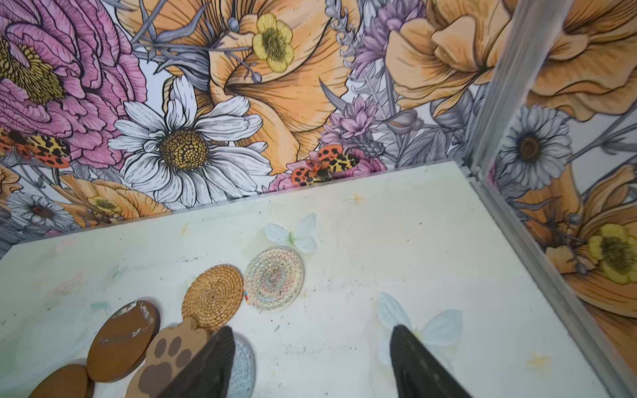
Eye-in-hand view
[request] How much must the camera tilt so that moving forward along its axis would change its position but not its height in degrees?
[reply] 47
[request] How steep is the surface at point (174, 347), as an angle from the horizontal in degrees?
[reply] 4
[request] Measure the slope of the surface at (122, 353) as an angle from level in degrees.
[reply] 1
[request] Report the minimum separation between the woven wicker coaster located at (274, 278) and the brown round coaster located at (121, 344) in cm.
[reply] 14.4
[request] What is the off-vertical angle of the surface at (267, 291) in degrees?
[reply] 89
